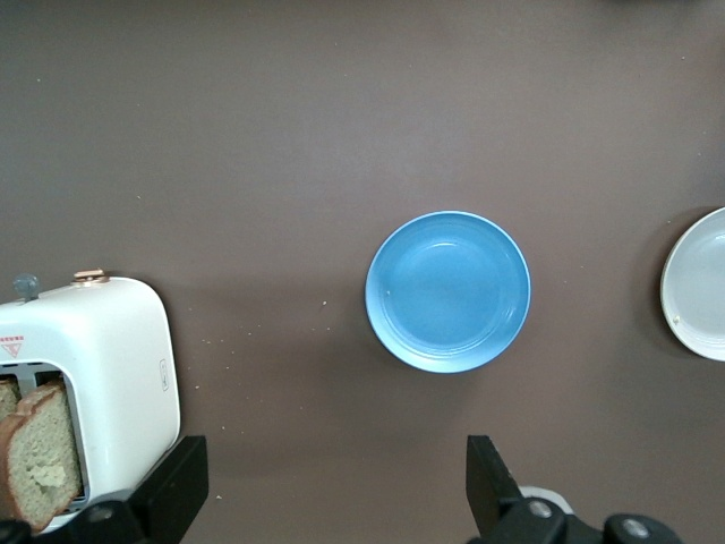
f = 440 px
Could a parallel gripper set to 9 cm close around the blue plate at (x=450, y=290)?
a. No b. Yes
a
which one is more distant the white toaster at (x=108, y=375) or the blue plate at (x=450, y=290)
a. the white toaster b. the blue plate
b
